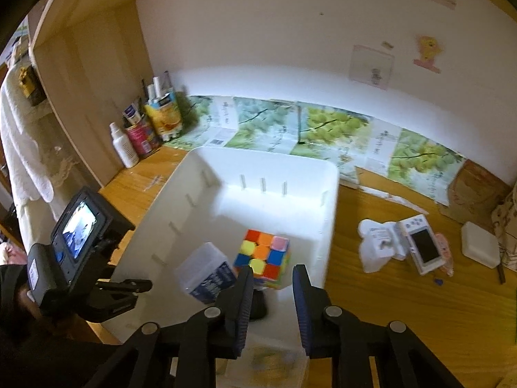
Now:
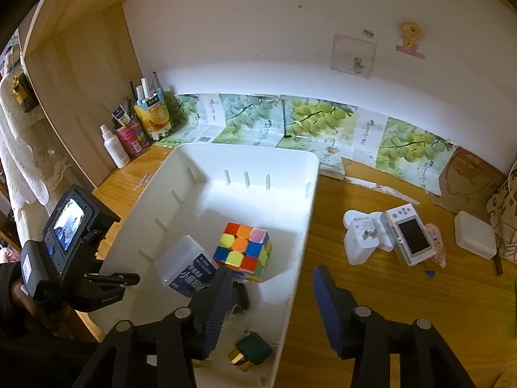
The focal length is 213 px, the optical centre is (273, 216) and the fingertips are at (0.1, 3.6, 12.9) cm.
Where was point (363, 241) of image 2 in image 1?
[380, 251]
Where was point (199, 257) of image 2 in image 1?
[222, 265]
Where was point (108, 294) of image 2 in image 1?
[120, 303]
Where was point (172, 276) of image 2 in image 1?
[193, 284]
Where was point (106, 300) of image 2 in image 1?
[118, 309]
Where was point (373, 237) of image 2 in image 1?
[389, 247]
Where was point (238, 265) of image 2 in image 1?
[259, 273]
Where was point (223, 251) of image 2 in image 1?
[244, 258]
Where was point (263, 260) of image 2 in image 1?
[284, 268]
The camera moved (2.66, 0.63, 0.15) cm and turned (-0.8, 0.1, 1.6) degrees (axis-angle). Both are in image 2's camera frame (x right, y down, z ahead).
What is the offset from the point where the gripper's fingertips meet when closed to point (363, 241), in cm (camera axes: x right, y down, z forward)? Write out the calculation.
Match in image 1: (380, 251)
Lens distortion: too large to triangulate
Depth: about 25.0 cm
Right of the camera: about 11.3 cm
Down from the camera: about 3.2 cm
From the fingertips = (right, down, depth) - fingertips = (11.3, 3.2, 25.0) - (0.1, 3.6, 12.9) = (11.2, -0.4, 12.1) cm
If I closed now, would that point be between the fingertips? no
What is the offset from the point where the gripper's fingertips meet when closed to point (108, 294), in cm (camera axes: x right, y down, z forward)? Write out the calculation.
Match in image 1: (120, 303)
Lens distortion: too large to triangulate
Depth: about 16.7 cm
Right of the camera: about -17.9 cm
Down from the camera: about 8.5 cm
From the fingertips = (right, down, depth) - fingertips = (-17.9, 8.5, 16.7) - (0.1, 3.6, 12.9) = (-18.0, 4.9, 3.8) cm
If I closed now, would that point be between the fingertips? no
